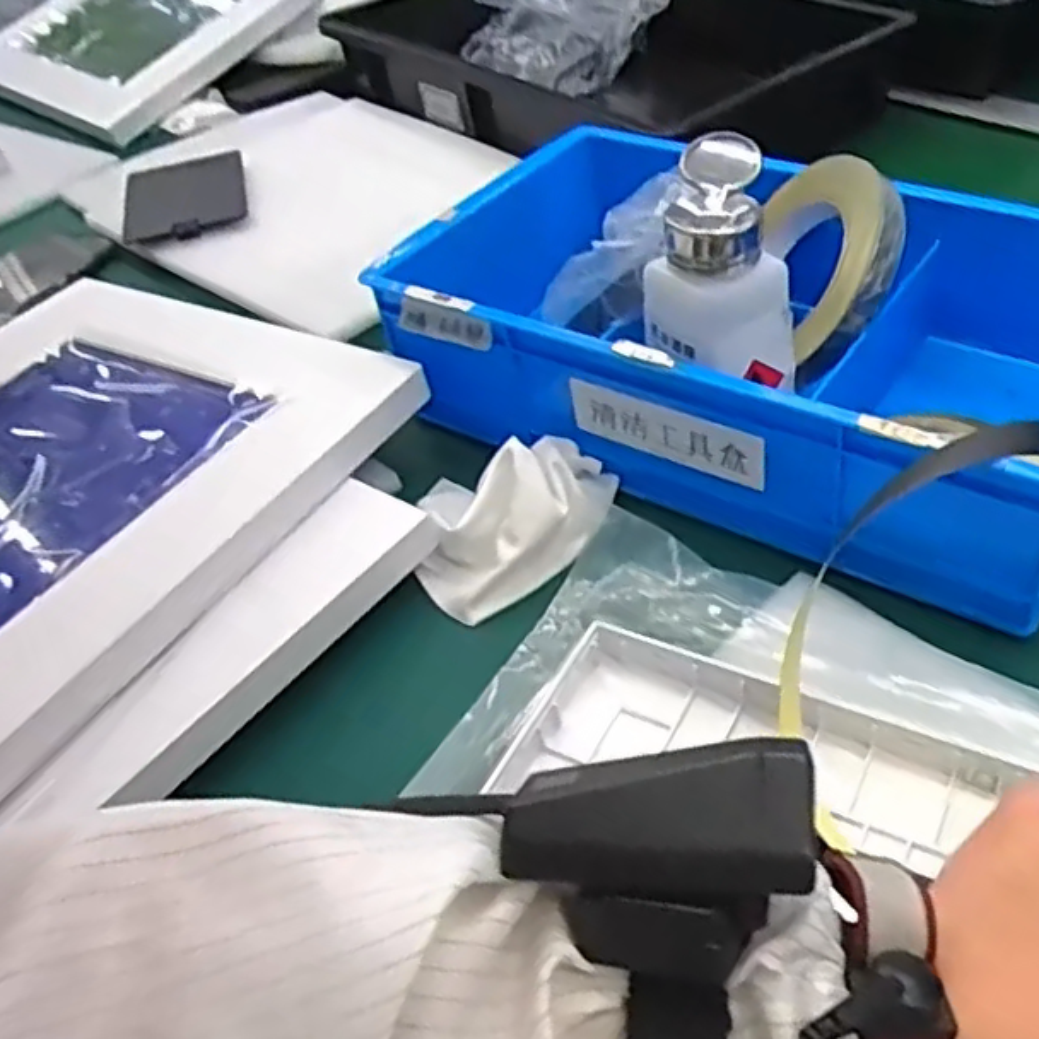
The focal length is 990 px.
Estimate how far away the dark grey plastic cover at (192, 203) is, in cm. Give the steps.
Opposite edges: (122, 213), (246, 186)
Actual span: about 8.9 cm
Span in pixels = sqrt((246 - 122)^2 + (213 - 186)^2) = 127 px
Distance = focal length * actual span / span in pixels = 990 * 8.9 / 127 = 69.4 cm
